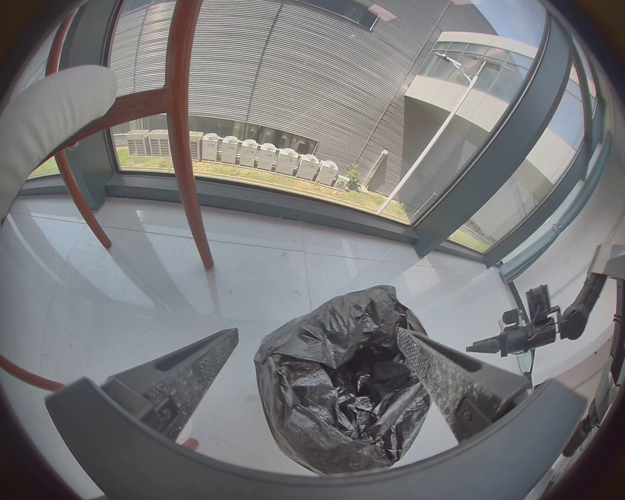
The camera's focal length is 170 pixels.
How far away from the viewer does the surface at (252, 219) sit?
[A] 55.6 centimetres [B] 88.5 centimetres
A
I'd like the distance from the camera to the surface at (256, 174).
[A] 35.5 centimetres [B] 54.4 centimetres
B
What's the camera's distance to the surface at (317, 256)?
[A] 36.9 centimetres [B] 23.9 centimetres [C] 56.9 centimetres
C
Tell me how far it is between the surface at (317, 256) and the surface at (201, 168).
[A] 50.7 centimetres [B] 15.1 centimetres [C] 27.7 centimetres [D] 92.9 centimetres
A
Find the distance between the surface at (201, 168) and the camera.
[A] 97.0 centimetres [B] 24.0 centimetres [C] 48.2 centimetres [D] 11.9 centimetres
C
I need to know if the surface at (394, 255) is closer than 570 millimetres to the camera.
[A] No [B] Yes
A
